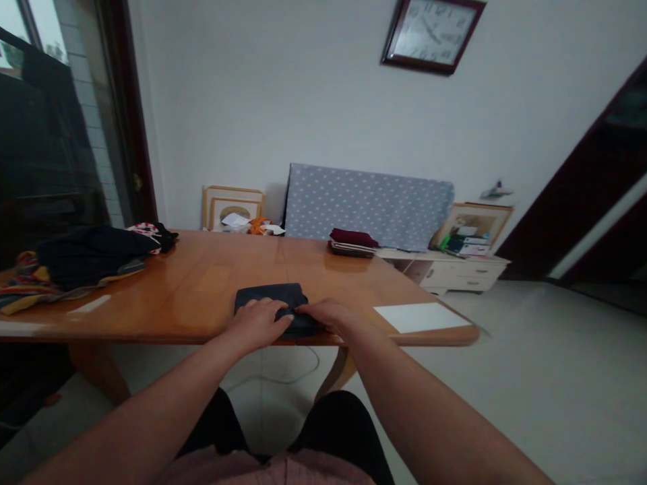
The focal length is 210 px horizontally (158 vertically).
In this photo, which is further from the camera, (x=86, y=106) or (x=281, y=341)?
(x=86, y=106)

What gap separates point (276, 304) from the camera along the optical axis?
15.55 inches

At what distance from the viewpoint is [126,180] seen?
1200mm

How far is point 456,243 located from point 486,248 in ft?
0.924

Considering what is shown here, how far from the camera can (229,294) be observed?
19.73 inches

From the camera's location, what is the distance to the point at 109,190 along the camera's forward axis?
1.230 m

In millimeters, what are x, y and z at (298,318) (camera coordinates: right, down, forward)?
(-53, 205, 429)

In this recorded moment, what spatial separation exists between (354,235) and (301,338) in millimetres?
674

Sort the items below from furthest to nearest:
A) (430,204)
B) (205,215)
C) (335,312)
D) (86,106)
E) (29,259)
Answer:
1. (430,204)
2. (205,215)
3. (86,106)
4. (29,259)
5. (335,312)

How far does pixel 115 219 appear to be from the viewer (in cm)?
132.6

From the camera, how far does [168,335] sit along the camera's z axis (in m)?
0.369

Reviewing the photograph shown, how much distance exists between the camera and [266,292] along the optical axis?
472mm

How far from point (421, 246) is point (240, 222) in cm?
163.6

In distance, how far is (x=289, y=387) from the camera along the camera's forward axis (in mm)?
947

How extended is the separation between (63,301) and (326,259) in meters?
0.787

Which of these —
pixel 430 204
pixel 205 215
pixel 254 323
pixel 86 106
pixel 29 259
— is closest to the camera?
pixel 254 323

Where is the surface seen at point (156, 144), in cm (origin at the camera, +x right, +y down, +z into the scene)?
(-115.4, -89.7, 133.1)

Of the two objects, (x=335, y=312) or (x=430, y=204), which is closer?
(x=335, y=312)

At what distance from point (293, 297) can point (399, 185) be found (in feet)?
5.155

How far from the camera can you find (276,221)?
1645mm

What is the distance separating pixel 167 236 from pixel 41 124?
248.4 cm

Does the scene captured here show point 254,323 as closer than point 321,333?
Yes

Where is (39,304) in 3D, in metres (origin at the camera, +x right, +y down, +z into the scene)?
(-0.630, 0.183, 0.367)
